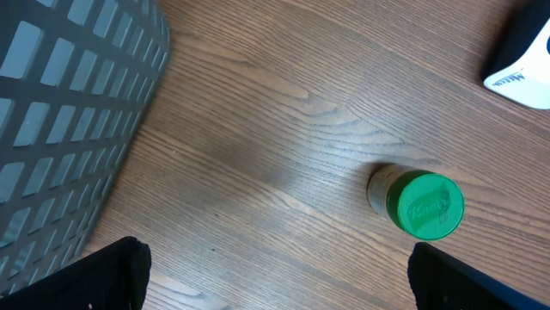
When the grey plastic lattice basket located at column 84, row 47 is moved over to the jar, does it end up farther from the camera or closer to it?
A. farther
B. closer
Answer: A
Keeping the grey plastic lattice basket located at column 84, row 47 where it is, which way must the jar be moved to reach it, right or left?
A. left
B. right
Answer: A
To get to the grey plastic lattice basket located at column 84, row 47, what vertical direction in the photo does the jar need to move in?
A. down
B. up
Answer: B
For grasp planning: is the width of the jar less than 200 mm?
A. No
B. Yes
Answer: B
